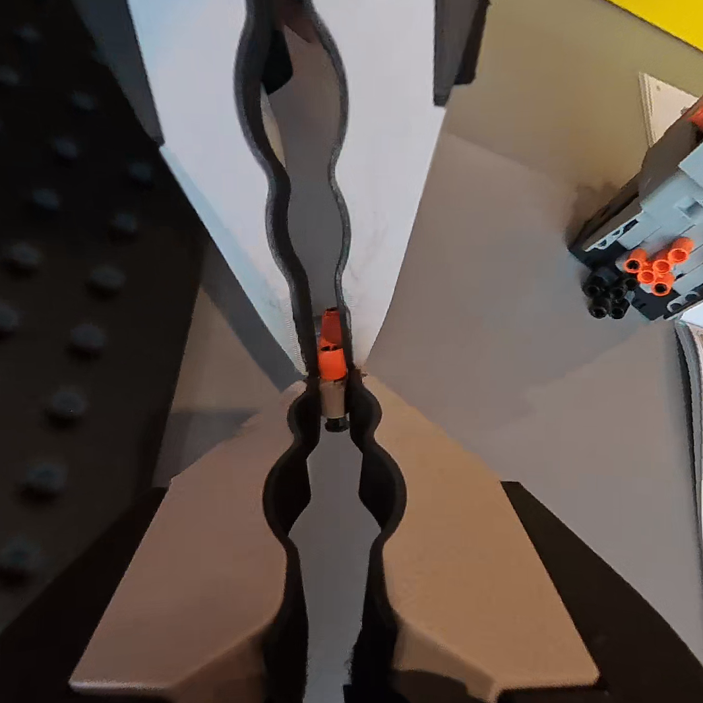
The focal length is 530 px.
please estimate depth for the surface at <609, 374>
0.254 meters
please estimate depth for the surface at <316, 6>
0.118 meters
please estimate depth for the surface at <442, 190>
0.268 meters
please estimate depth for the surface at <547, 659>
0.062 meters
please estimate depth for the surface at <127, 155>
0.192 meters
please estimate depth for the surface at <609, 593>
0.071 meters
